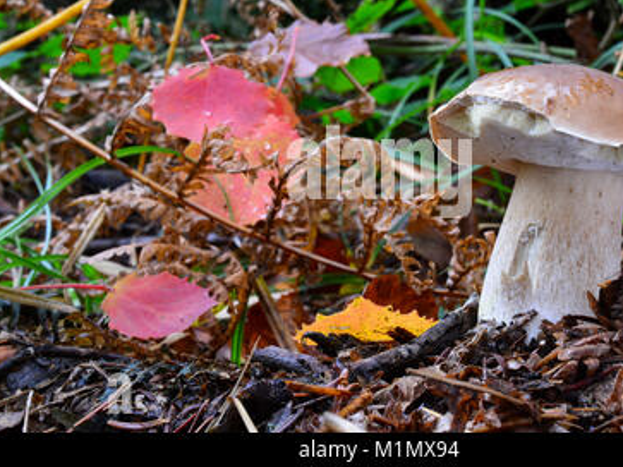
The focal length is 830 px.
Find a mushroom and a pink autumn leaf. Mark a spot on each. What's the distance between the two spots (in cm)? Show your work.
Mushroom: at (563, 175), depth ≈ 33.3 cm
Pink autumn leaf: at (217, 102), depth ≈ 39.7 cm
Gap in the image plane ≈ 15.7 cm
Depth gap = 39.7 - 33.3 = 6.4 cm
Distance = √(gap in the image plane² + depth gap²) = √(15.7² + 6.4²) = 17.0 cm
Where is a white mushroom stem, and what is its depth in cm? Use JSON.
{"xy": [555, 244], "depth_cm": 33.5}
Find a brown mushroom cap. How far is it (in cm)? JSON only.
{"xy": [570, 127], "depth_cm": 29.4}
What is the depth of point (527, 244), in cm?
34.1
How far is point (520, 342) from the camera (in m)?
0.327
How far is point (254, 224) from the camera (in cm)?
40.7
